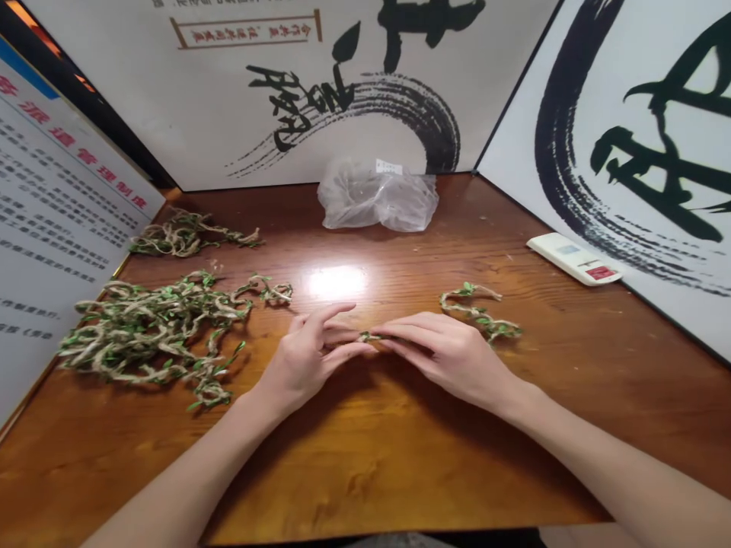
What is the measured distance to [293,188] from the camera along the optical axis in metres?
0.528

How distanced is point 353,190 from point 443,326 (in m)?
0.361

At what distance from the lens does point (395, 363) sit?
282 mm

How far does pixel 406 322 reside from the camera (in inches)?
9.70

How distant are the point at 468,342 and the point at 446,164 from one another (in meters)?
0.556

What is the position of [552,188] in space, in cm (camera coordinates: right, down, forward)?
(31.2, -19.2, 43.2)

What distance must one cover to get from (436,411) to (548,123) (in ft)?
1.880

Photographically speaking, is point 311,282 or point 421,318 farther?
point 311,282

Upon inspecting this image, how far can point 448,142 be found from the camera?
52.0cm

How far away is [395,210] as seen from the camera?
0.405 meters

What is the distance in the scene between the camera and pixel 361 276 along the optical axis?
1.193 ft

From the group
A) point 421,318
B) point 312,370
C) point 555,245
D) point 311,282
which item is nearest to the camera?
point 312,370

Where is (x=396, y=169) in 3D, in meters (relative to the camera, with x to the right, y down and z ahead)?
(0.050, -0.234, 0.407)

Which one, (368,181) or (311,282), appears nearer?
(311,282)

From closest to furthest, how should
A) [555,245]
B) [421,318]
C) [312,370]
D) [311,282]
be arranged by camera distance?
[312,370] → [421,318] → [311,282] → [555,245]

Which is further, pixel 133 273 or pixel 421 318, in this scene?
pixel 133 273

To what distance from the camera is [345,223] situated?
1.416 feet

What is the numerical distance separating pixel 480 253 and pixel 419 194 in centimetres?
17.2

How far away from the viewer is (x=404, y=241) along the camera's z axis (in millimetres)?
423

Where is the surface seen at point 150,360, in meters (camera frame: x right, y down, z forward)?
(-0.262, 0.139, 0.269)

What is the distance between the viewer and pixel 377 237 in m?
0.429

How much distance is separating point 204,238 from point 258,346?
0.958 feet

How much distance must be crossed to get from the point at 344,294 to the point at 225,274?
198 mm
